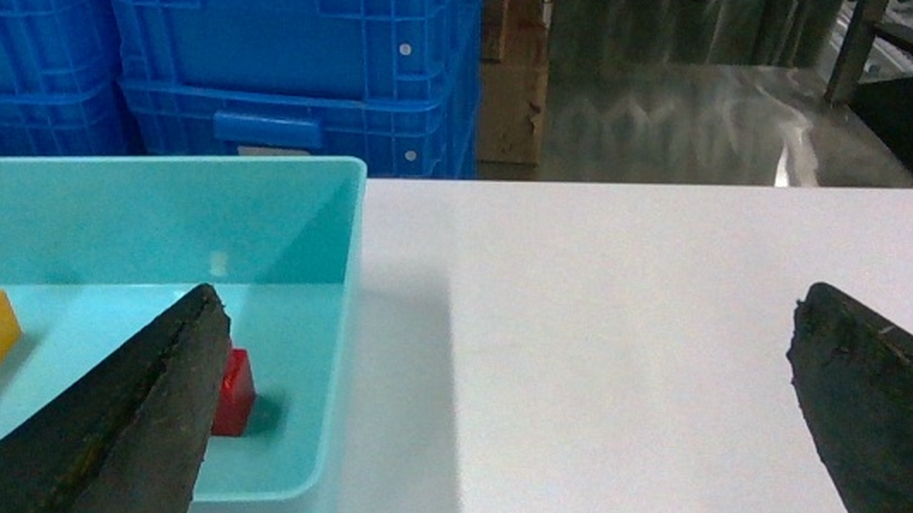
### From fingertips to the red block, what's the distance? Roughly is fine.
~30 cm

